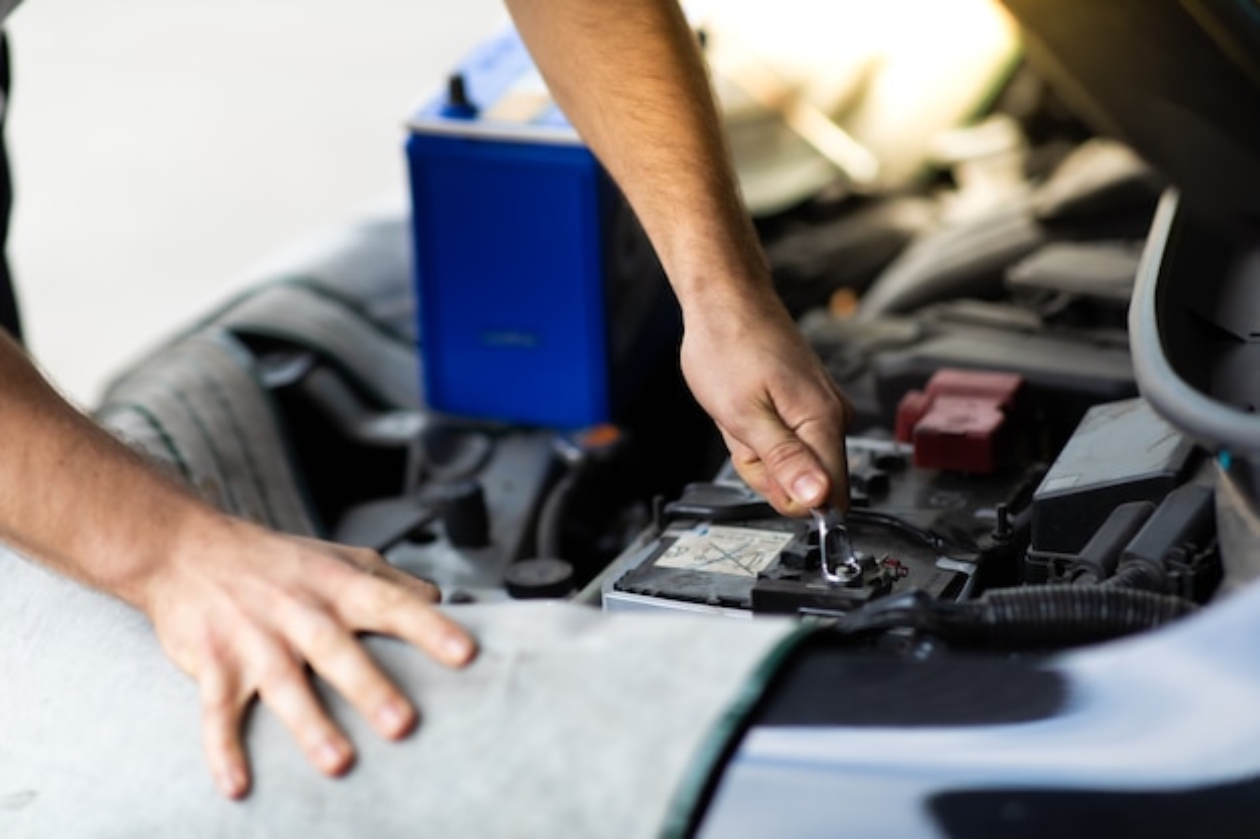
Q: For this image, is the camera closer to the car battery at [785, 550] or not, when compared with point [397, 664]?
A: No.
Q: Which is farther from the spot the photo was taken from, the red plastic component or the black hose at [1023, 616]? Reply in plain English.
A: When the red plastic component and the black hose at [1023, 616] are compared by camera distance, the farther is the red plastic component.
Q: Judging from the image, how far is the red plastic component at [961, 421] from the black hose at [1023, 616]? Reply in plain English.
A: The segment joining the red plastic component at [961, 421] and the black hose at [1023, 616] has a length of 36 cm.
Q: Out of point [1256, 610] and point [546, 586], which one is the farther away? Reply in plain English.
A: Between point [1256, 610] and point [546, 586], the one lying at greater depth is point [546, 586].
Q: Report the depth value at point [592, 316]. Reply in plain English.
A: In this image, the depth of point [592, 316] is roughly 197 cm.
Q: Distance between the car battery at [785, 550] and point [546, 586] please
Reply in plain English.
A: The Euclidean distance from the car battery at [785, 550] to point [546, 586] measures 25 cm.
